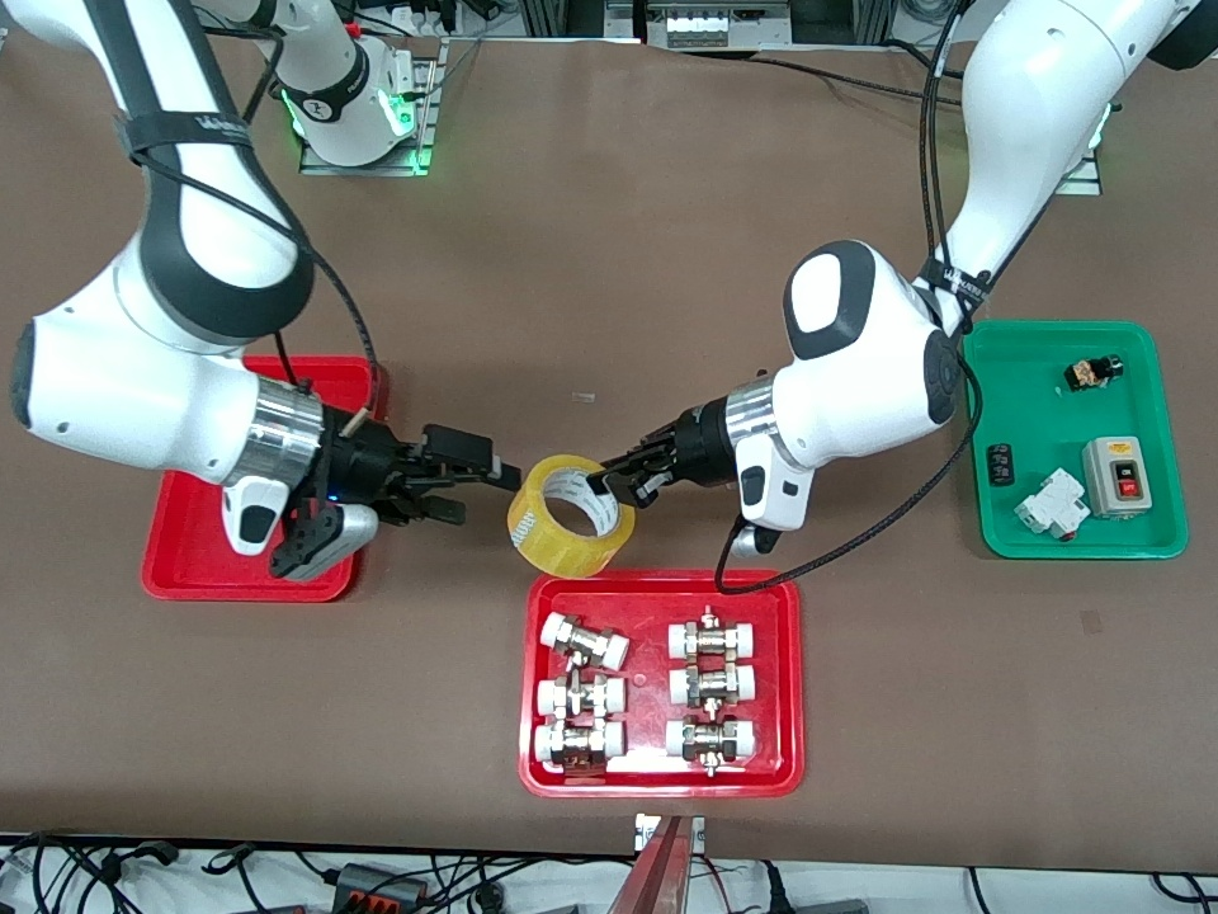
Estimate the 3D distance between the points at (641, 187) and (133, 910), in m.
1.125
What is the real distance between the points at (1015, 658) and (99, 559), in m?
1.181
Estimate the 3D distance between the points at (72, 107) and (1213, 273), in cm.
176.0
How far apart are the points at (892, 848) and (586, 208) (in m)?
0.960
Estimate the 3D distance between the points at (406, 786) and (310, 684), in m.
0.177
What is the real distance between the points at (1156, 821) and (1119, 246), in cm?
78.4
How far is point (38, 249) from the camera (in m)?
1.228
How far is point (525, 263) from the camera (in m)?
1.217
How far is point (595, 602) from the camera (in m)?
1.055
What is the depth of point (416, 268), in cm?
121.7
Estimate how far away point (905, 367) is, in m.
0.595
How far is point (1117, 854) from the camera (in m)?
0.961
